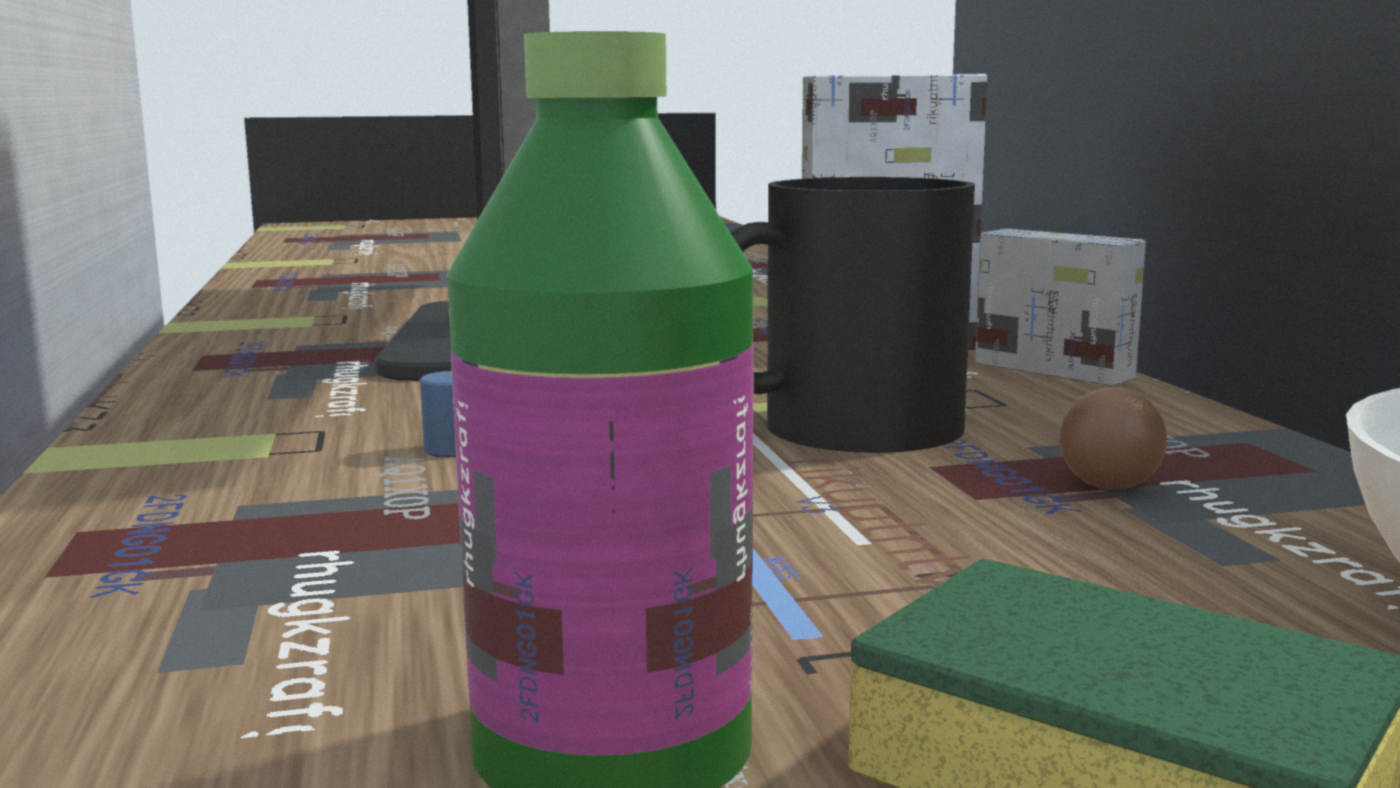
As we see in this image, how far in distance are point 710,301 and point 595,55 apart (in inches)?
2.15

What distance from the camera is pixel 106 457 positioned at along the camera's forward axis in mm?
556

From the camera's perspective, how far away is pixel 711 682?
0.281 metres

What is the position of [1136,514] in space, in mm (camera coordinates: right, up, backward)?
(160, -44, -473)

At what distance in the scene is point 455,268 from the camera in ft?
0.893

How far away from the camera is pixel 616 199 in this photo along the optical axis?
259mm

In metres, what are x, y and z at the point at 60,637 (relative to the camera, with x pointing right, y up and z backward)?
(-0.185, -0.070, -0.372)

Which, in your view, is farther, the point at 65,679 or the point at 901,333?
the point at 901,333

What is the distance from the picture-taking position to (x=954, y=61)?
1716mm

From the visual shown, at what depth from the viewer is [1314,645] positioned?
28.3 cm

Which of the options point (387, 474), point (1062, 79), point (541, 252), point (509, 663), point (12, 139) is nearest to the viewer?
point (541, 252)

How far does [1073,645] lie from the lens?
0.284 metres

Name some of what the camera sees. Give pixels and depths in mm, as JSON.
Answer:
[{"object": "ball", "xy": [1113, 438], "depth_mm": 481}, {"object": "bottle", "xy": [604, 443], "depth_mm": 259}]

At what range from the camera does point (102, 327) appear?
1.244 metres

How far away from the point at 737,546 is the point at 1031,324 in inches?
18.12

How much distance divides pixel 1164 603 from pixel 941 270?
0.260 m

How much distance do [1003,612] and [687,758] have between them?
8.2 cm
